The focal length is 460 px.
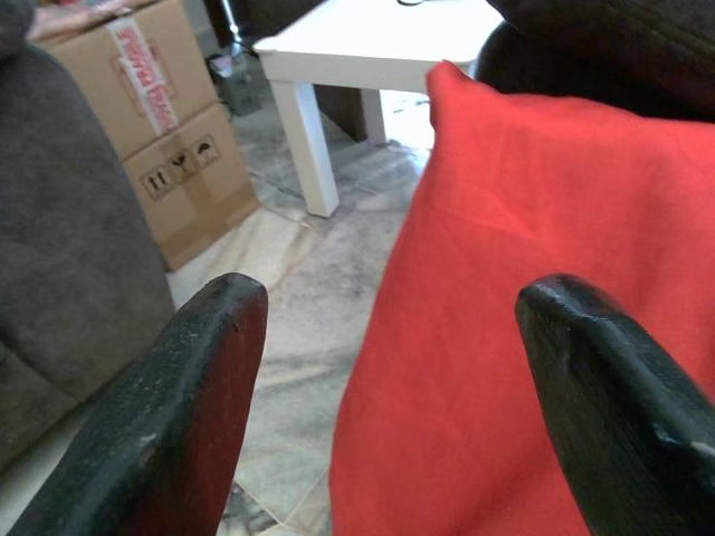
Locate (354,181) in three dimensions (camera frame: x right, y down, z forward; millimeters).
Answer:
(-10, -191, 1011)

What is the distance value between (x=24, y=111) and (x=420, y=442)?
0.480 meters

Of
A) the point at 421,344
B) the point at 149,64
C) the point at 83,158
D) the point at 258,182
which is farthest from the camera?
the point at 258,182

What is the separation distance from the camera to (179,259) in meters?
0.888

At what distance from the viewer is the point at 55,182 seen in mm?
489

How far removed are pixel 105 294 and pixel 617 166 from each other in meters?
0.588

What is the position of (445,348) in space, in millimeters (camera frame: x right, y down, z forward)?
(52, 50, 272)

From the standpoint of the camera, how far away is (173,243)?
86.7 cm

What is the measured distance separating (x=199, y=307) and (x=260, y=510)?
23.56 inches

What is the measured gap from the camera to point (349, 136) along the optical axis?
1138 mm

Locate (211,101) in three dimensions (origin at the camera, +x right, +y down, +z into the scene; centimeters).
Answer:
(-27.1, -30.5, 82.8)

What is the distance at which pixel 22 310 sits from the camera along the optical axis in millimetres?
512

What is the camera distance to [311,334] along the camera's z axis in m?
0.758

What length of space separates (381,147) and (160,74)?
51.4 cm

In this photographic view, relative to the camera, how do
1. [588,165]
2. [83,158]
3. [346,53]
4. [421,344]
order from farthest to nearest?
[346,53]
[83,158]
[421,344]
[588,165]

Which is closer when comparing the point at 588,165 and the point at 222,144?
the point at 588,165

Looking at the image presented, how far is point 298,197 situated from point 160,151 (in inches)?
12.18

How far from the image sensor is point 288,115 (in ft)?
2.574

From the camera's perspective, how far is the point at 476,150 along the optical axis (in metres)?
0.257

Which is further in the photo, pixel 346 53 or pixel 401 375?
pixel 346 53

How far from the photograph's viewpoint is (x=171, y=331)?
7.3cm

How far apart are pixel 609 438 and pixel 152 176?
0.846 metres

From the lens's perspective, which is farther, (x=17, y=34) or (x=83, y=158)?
(x=83, y=158)
